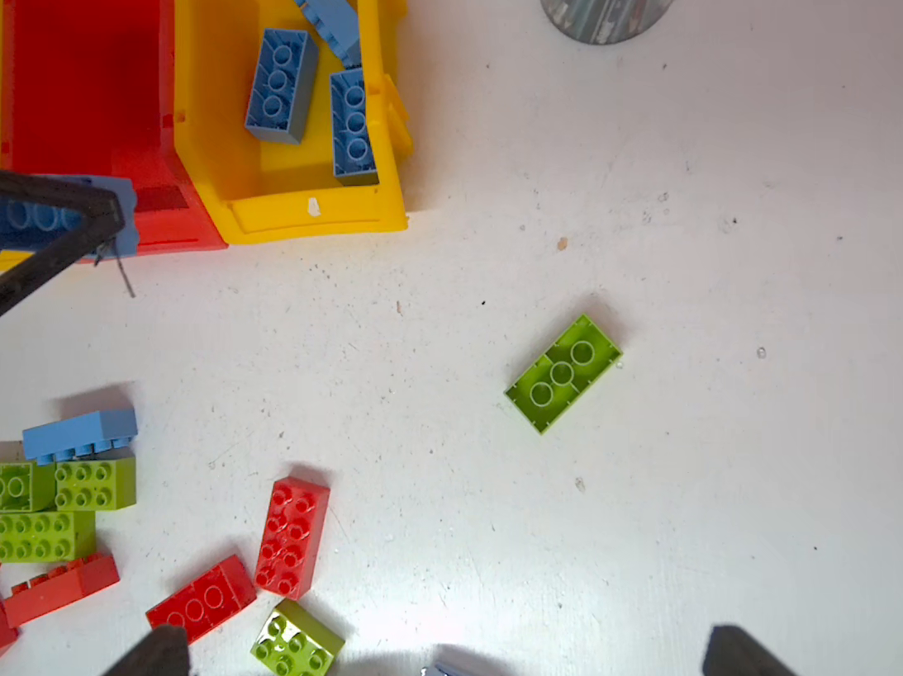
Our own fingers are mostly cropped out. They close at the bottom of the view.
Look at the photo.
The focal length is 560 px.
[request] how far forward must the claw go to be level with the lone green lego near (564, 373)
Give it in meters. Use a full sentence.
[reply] For the fingertips to be even with the lone green lego near (564, 373), the arm must advance 0.219 meters.
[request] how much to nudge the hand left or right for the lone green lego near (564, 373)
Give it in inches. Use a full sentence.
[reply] Lining my fingers up with the lone green lego near (564, 373) takes a sideways move of 2.9 inches to the right.
